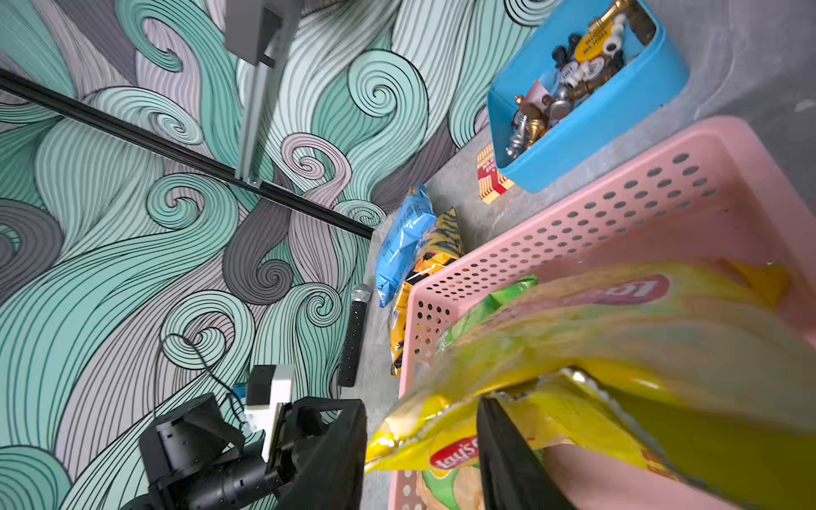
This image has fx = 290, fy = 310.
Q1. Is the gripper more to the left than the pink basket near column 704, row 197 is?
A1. Yes

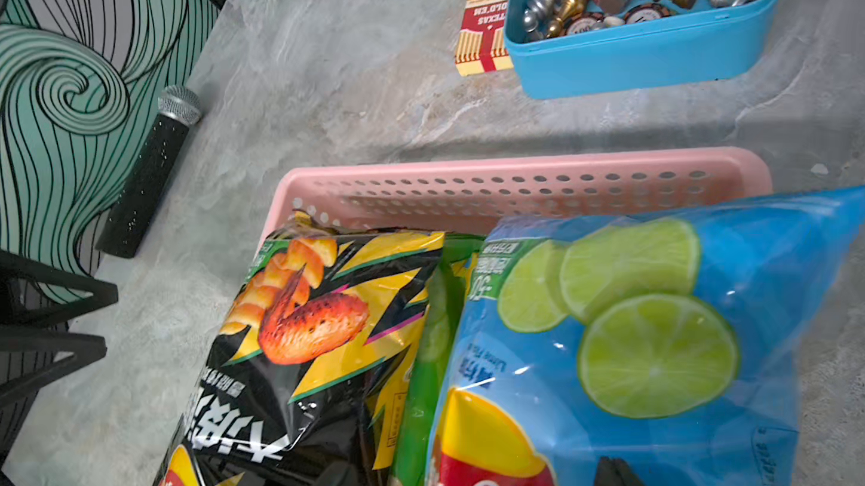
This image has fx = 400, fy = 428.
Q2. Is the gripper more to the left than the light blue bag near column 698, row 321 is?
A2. Yes

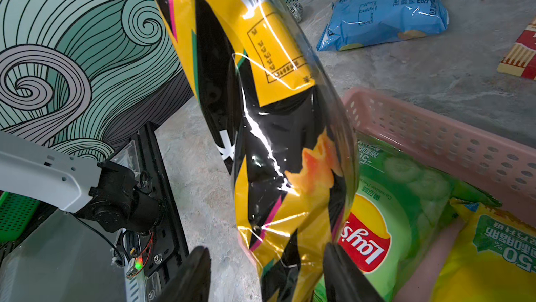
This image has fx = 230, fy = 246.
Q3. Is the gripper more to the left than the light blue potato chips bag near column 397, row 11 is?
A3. Yes

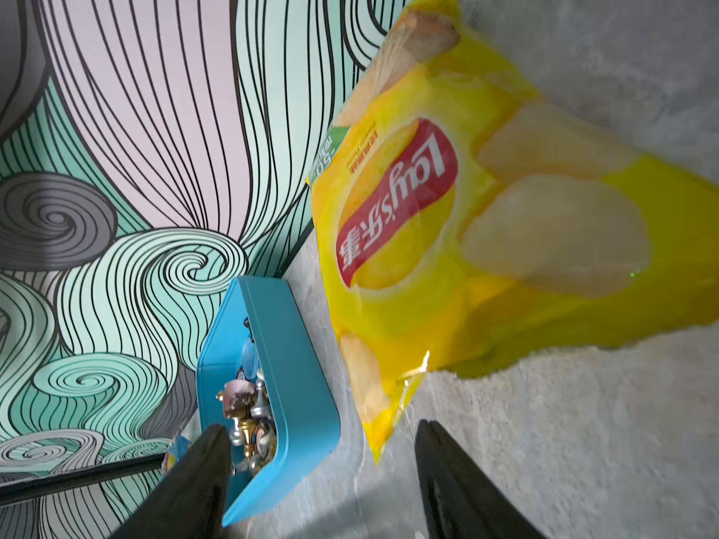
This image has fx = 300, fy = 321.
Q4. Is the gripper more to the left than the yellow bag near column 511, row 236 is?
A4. Yes

